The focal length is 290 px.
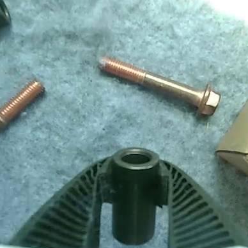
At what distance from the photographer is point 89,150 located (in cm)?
17.5

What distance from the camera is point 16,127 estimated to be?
7.00 inches

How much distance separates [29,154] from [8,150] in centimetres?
1.3

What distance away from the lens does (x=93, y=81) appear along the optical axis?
0.585 ft

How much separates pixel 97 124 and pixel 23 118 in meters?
0.044

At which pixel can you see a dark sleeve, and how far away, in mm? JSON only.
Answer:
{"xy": [134, 195], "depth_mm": 116}

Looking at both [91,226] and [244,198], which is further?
[244,198]

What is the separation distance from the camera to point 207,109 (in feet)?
0.533

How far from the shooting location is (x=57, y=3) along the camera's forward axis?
184mm

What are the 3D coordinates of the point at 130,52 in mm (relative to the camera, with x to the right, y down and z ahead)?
(4, -45, 179)

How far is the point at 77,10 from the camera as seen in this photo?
18.3 cm

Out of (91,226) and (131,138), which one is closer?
(91,226)

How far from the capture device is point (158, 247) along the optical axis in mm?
168

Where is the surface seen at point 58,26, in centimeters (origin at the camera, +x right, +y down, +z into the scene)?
(-4.1, -6.1, 18.2)

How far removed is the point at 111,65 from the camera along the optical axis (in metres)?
0.173

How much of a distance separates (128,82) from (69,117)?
41mm

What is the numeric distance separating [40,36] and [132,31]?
5.7 centimetres

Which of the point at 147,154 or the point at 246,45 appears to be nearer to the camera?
the point at 147,154
